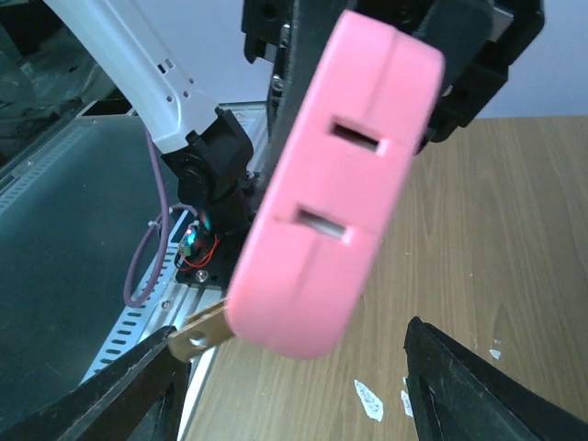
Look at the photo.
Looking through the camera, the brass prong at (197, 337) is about 0.08 metres away.
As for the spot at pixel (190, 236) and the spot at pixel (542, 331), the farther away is the spot at pixel (190, 236).
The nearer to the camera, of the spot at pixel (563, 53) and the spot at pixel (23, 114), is the spot at pixel (563, 53).
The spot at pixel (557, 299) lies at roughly 0.33 metres from the camera.
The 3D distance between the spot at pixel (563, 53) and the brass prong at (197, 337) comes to 0.64 metres.
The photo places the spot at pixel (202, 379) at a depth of 0.34 metres.
